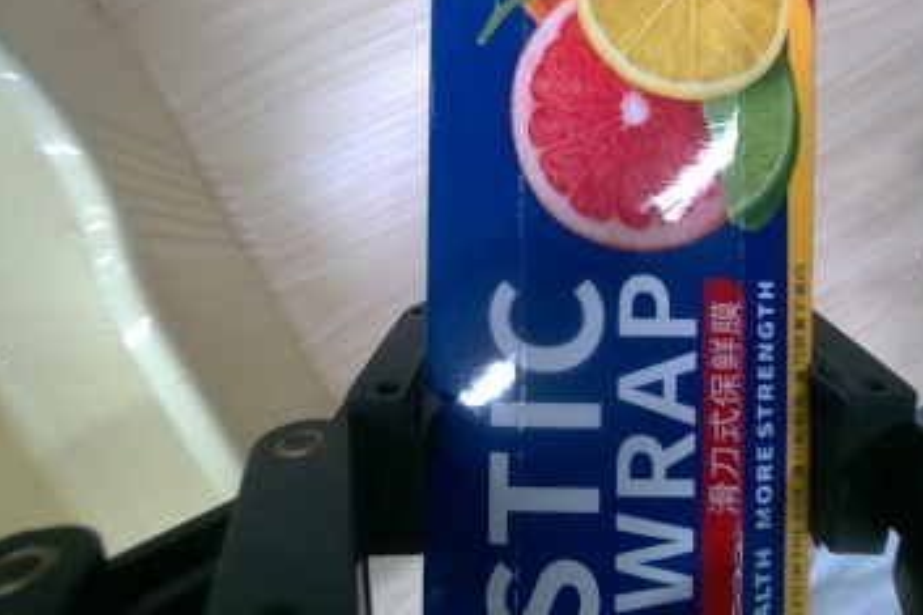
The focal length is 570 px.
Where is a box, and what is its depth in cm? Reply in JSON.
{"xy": [620, 234], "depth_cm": 7.9}
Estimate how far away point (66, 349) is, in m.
0.285
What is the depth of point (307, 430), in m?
0.070
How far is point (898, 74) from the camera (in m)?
0.361
